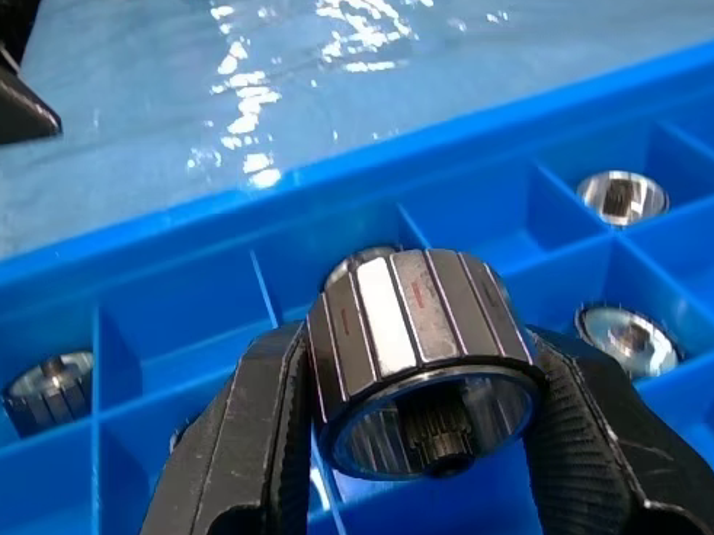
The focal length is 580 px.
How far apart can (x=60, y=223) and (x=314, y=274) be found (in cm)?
17.8

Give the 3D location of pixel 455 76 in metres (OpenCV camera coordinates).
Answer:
(0.061, -0.118, 0.359)

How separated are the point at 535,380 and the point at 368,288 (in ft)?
0.09

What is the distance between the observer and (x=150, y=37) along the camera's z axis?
49.7cm

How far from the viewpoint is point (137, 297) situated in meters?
0.18

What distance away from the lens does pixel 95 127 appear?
0.38 metres

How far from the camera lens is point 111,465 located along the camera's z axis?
148mm

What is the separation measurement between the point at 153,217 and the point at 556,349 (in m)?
0.14

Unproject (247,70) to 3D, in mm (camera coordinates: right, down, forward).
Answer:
(-78, -141, 411)

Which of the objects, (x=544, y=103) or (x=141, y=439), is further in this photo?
(x=544, y=103)

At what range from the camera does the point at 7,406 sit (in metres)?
0.17

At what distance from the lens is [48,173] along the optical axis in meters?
0.34

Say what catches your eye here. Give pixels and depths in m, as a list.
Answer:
- metal roller (422, 355): 0.074 m

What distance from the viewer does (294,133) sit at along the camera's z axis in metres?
0.34

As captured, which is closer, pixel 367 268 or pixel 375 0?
pixel 367 268

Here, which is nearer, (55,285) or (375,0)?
(55,285)

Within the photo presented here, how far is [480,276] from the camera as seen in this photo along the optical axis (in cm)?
8.8

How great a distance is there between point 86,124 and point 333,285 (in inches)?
14.32
